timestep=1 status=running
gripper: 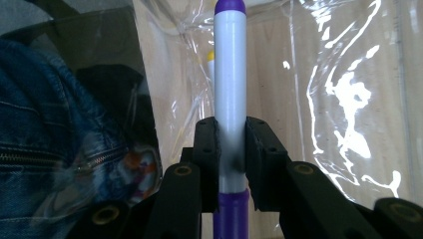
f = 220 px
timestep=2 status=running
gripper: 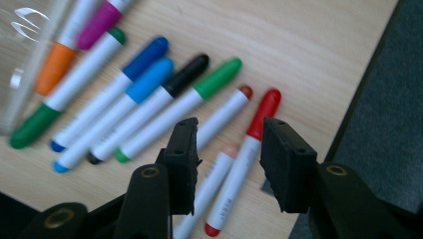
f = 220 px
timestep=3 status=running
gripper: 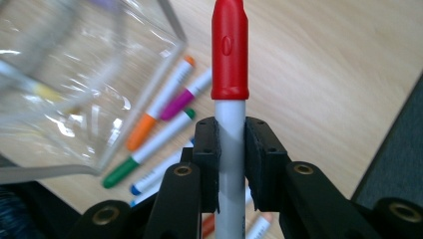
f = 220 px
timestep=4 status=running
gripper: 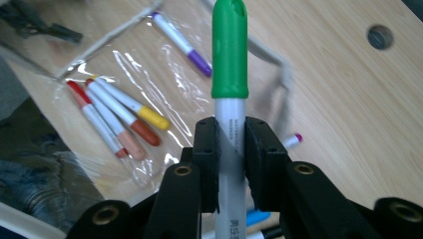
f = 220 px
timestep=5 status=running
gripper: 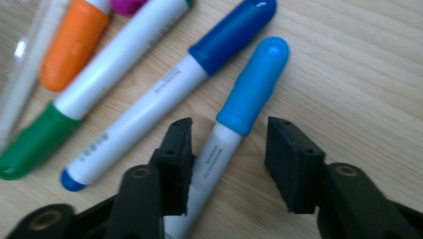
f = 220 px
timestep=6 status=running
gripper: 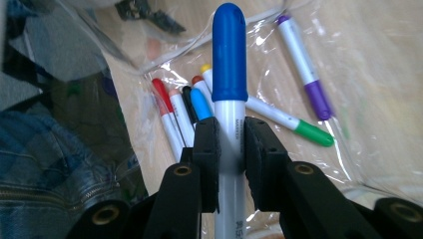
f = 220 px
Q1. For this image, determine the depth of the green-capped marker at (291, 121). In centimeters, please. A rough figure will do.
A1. 25 cm.

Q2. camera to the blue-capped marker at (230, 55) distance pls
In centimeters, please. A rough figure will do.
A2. 11 cm.

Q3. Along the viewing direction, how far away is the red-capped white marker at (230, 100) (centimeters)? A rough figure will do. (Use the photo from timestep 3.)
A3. 10 cm.

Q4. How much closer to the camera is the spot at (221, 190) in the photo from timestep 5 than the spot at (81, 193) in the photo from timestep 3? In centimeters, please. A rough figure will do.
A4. 14 cm.

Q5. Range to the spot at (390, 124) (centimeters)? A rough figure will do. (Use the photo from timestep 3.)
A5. 27 cm.

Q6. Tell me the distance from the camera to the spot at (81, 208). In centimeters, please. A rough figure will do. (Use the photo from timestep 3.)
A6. 25 cm.

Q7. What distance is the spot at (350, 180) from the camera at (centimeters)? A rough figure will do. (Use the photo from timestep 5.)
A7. 6 cm.

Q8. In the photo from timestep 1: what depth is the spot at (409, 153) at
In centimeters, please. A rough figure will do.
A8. 20 cm.

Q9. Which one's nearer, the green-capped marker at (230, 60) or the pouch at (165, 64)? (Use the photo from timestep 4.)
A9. The green-capped marker.

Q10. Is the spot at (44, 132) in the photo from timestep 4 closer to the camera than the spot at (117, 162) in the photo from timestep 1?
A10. No.

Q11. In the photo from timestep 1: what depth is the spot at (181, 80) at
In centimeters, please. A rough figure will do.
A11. 21 cm.

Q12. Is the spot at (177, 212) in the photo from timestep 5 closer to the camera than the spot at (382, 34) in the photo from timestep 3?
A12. Yes.

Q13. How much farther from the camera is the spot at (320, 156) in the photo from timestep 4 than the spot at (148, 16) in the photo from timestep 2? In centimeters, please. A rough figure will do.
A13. 13 cm.

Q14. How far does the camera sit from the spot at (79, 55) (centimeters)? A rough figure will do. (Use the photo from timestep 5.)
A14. 11 cm.

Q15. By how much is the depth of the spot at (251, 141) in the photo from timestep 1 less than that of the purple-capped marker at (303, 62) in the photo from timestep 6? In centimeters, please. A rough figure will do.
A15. 16 cm.

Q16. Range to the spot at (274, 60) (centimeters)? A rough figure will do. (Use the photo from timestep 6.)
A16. 27 cm.

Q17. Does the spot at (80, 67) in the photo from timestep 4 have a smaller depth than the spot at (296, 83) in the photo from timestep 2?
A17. No.

